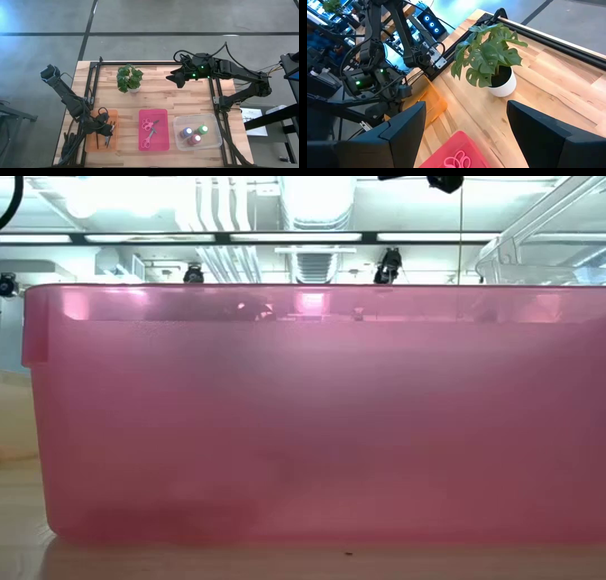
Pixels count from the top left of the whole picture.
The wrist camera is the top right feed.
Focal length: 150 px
Tell me which way, left or right, the TCP should go for the plant at column 489, row 51. Reply in plain English.
The plant at column 489, row 51 is positioned to the gripper's right.
From the fingertips, how far forward (along the gripper axis) is the plant at column 489, row 51? Reply in plain English.
The remaining forward travel before the fingers are even with the plant at column 489, row 51 is 244 mm.
What's the vertical misalignment between the gripper heading and the plant at column 489, row 51, seen in the wrist cam? Reply in plain English.
The vertical component of the plant at column 489, row 51's offset from the gripper axis, in the wrist image, is 2 mm up.
